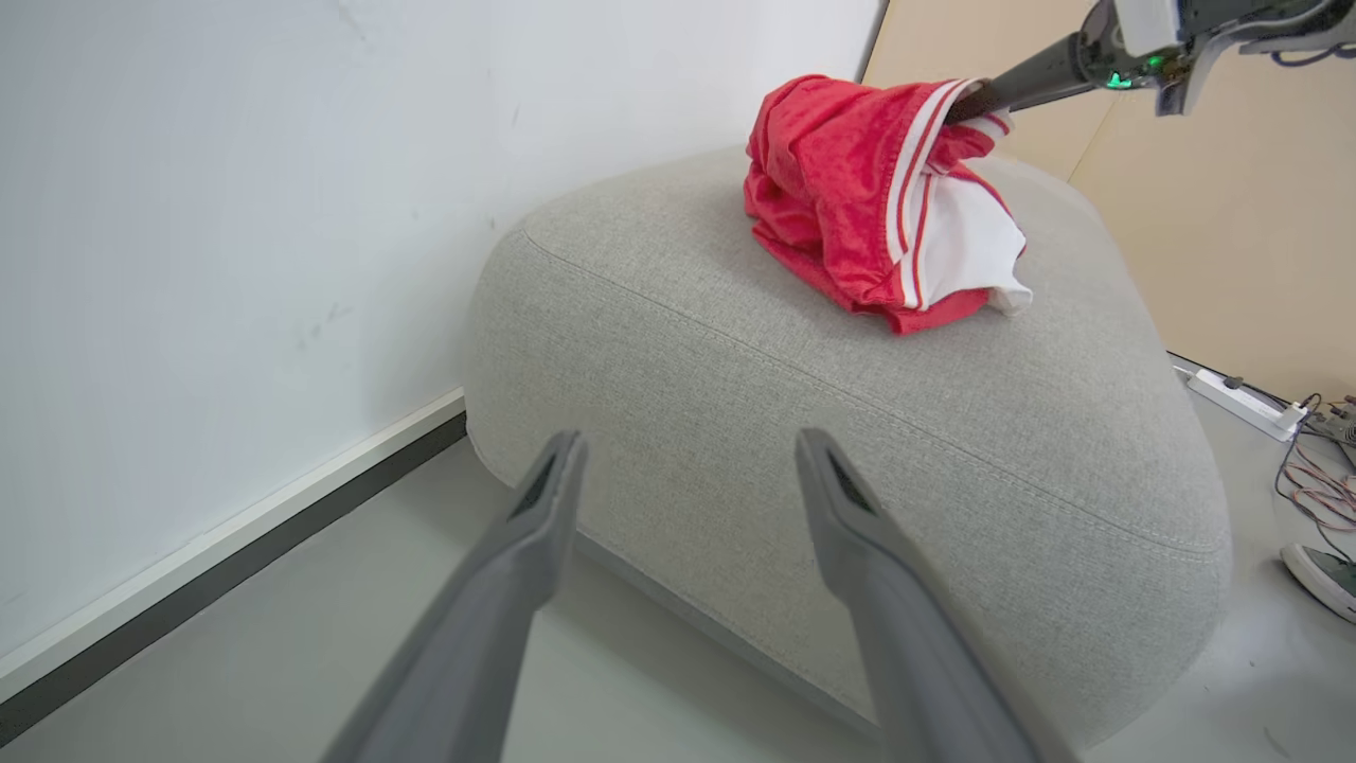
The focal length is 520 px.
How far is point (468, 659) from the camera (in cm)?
6.2
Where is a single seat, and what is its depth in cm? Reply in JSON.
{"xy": [846, 424], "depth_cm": 30.3}
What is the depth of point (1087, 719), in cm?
29.6
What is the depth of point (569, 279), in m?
0.362
